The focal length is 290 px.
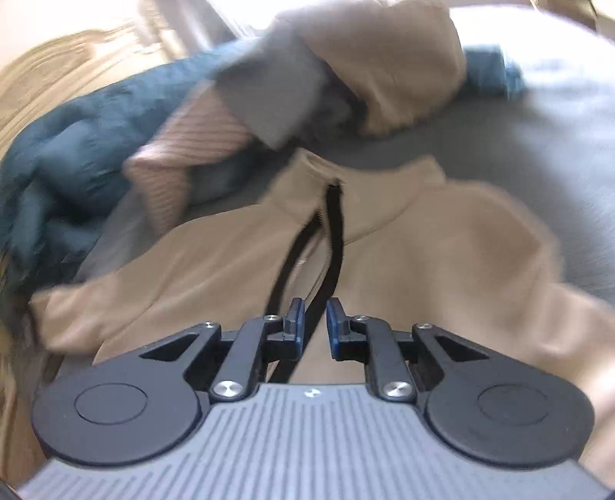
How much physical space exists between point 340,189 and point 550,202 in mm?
198

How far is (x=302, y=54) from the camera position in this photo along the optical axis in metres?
0.318

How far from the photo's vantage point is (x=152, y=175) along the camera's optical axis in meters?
0.383

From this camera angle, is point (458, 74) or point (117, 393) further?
point (458, 74)

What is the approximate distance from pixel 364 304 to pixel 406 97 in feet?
0.890

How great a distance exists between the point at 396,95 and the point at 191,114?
0.305 meters

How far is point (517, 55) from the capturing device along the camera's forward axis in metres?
0.377

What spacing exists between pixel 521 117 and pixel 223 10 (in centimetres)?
213.8

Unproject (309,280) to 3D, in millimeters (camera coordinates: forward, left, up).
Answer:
(239, 3, -29)

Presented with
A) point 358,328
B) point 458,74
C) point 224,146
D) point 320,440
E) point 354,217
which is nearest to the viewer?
point 320,440

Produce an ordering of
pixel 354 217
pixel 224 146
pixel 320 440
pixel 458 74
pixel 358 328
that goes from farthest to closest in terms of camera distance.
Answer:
1. pixel 224 146
2. pixel 458 74
3. pixel 354 217
4. pixel 358 328
5. pixel 320 440

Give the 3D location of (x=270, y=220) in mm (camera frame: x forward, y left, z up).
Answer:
(288, 44, 25)

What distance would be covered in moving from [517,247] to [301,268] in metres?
0.173

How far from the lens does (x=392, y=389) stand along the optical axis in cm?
6.0

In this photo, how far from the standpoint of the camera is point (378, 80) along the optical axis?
11.88 inches

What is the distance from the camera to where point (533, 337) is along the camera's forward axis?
10.9 cm

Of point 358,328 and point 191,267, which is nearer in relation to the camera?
point 358,328

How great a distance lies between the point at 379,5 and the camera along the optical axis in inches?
8.77

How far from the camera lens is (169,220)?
42.9 cm

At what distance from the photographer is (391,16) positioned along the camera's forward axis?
0.763 ft

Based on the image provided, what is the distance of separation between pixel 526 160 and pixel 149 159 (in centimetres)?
50.1

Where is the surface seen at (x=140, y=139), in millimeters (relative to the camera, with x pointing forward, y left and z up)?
(748, 552, 341)

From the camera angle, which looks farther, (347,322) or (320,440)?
(347,322)
